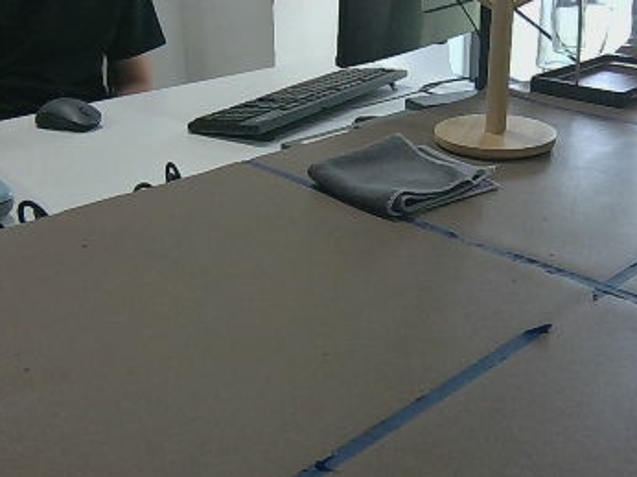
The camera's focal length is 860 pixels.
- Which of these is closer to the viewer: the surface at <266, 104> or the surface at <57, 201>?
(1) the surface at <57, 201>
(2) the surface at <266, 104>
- 1
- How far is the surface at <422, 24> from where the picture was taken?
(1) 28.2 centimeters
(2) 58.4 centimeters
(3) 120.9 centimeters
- 3
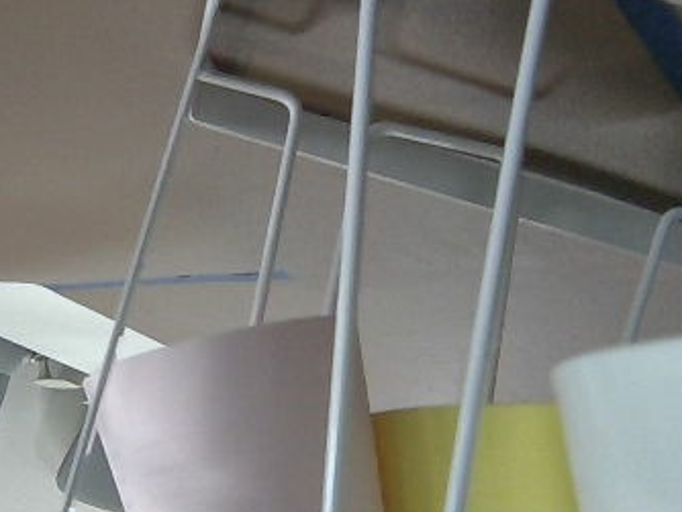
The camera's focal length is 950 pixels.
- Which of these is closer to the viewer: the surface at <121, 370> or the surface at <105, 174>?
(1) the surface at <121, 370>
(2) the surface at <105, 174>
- 1
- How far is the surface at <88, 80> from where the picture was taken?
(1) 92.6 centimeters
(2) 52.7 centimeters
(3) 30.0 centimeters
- 3
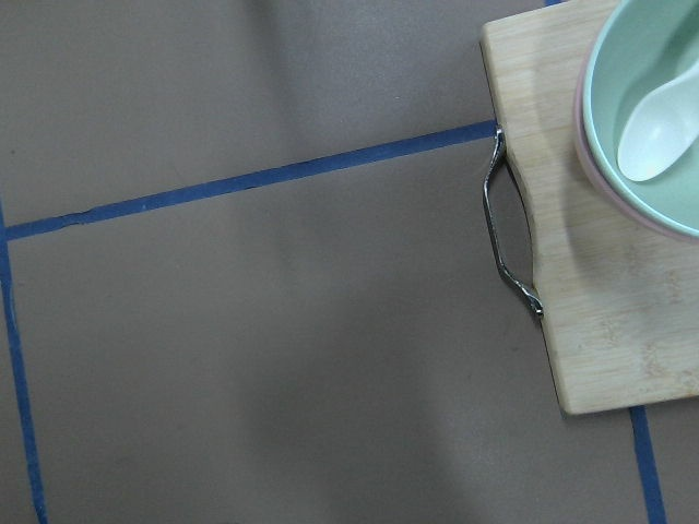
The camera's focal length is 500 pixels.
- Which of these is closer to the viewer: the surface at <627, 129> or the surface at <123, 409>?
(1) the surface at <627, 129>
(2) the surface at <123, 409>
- 1
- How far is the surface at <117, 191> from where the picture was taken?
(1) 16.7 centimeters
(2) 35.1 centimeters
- 2
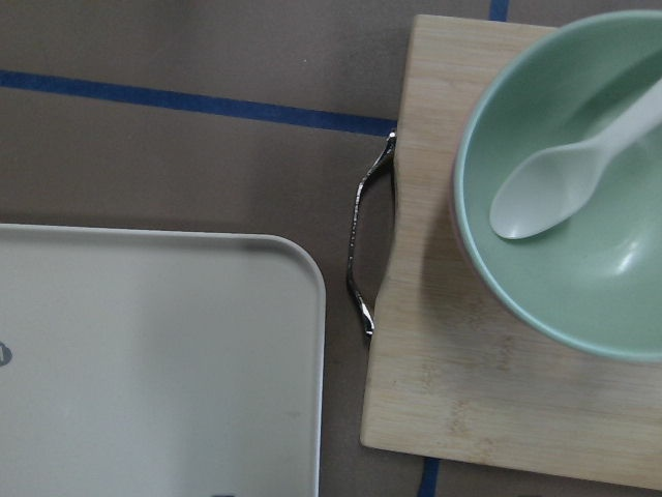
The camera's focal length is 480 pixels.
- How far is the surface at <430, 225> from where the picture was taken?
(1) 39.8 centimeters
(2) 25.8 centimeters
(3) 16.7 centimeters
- 2
